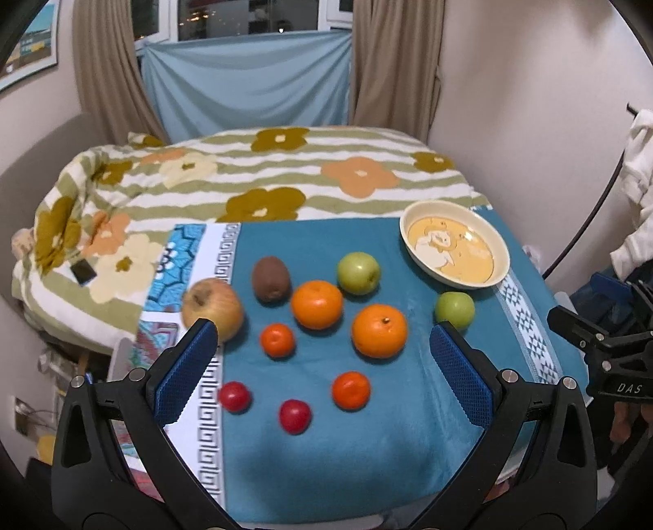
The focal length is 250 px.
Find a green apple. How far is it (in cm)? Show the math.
Position in the image: (359, 271)
Edges: (337, 273), (380, 273)
Size in the image = 380 - 337 = 43 px
Actual size ≈ 5.4 cm
Distance = focal length · actual size / size in the image = 250 · 5.4 / 43 = 31.4 cm
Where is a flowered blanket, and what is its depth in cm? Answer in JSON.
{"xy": [112, 210], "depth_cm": 72.0}
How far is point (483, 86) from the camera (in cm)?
83.2
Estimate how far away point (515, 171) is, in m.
0.80
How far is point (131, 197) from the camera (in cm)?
77.7
